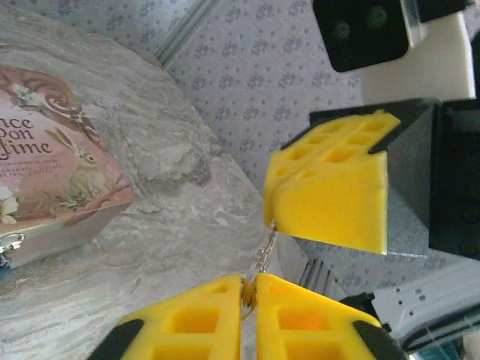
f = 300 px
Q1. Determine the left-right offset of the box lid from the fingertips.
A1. Something like 17.3 cm left.

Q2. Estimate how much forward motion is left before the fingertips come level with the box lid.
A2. 17.2 cm or so.

